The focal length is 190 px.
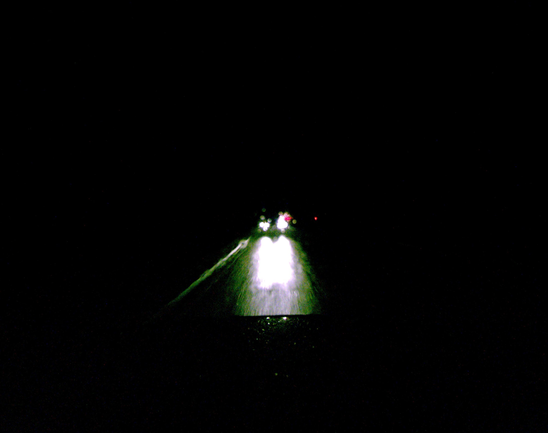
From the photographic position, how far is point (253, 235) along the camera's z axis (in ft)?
52.2

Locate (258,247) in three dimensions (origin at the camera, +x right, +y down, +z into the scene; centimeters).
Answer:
(-91, 159, 1043)

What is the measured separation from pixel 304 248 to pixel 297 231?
11.1m

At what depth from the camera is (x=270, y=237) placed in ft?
49.4

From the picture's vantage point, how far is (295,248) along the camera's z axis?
31.6 ft

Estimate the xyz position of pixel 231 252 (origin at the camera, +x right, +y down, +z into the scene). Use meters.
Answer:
(-1.92, 1.51, 8.48)

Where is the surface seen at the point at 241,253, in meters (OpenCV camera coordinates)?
(-1.57, 1.61, 8.99)

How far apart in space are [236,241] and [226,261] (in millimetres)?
5594

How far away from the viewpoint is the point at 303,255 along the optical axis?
319 inches

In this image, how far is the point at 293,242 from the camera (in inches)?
475

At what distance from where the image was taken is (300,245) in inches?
429

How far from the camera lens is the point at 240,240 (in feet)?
41.4

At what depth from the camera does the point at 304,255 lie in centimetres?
813

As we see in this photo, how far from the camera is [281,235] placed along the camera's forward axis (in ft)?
56.9

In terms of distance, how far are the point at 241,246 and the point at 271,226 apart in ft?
22.7
